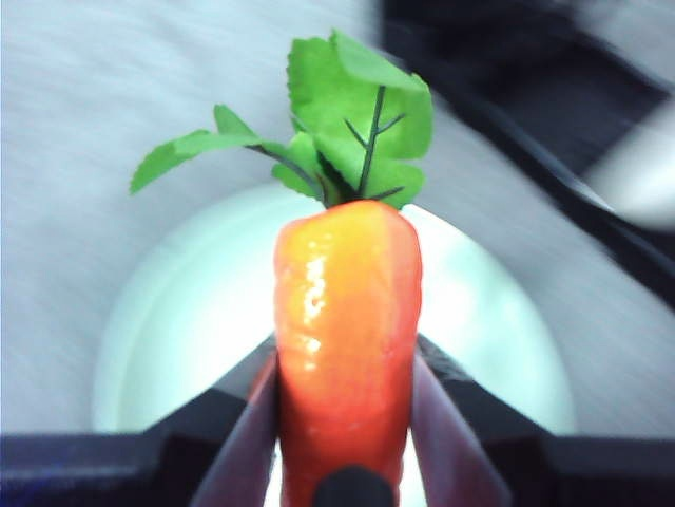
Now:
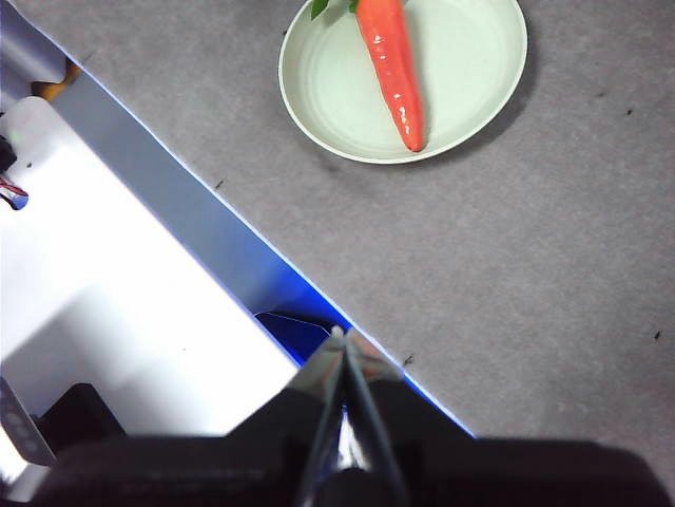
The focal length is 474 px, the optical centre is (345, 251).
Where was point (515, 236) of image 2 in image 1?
out of view
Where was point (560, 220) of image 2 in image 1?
out of view
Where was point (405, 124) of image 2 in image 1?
out of view
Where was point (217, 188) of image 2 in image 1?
out of view
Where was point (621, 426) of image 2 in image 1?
out of view
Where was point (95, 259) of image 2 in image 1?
out of view
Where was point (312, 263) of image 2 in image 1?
out of view
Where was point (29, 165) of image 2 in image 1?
out of view
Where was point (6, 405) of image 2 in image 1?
out of view
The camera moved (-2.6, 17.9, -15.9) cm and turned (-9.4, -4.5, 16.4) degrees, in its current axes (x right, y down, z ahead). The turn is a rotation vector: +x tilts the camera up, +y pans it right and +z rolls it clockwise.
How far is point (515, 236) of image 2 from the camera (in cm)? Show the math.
Same point in image 1: out of view, so can't triangulate
Estimated depth ~ 34.5 cm
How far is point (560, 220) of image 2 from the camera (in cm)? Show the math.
Same point in image 1: out of view, so can't triangulate
Estimated depth ~ 34.2 cm
